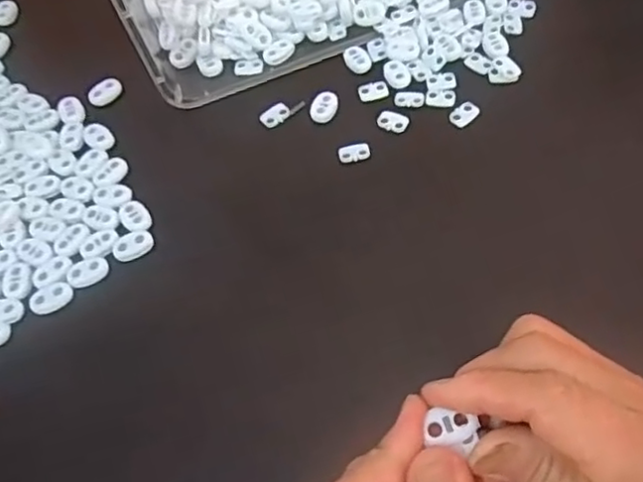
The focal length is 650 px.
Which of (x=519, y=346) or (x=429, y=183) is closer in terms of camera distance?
(x=519, y=346)

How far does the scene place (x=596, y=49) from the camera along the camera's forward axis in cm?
41.1

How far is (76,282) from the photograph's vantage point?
380 mm

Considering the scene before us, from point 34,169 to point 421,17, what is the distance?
267 millimetres

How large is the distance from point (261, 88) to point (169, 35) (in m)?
0.070

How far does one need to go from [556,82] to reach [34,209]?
0.328 metres

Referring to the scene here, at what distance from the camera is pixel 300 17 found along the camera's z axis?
44.3cm

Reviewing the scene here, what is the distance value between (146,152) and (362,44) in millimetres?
158

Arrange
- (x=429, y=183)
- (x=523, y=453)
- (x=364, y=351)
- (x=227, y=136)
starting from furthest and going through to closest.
(x=227, y=136)
(x=429, y=183)
(x=364, y=351)
(x=523, y=453)

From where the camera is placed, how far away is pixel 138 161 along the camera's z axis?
42.0 cm

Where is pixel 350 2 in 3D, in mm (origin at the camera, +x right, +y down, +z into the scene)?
(21, -160, 441)

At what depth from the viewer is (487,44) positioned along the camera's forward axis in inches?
16.69

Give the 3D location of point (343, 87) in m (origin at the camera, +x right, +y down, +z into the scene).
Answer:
(0.016, -0.099, 0.426)

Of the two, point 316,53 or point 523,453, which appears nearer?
point 523,453

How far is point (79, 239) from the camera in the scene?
393 mm

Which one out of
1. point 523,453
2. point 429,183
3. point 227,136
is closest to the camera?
point 523,453

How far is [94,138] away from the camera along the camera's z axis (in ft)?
1.425

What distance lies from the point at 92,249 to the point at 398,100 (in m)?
0.203

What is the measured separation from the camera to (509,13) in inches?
17.24

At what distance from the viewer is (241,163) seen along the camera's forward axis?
15.99 inches

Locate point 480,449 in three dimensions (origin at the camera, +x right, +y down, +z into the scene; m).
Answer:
(0.056, 0.073, 0.221)

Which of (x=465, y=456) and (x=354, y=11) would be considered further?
(x=354, y=11)

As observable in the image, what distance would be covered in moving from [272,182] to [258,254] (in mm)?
49
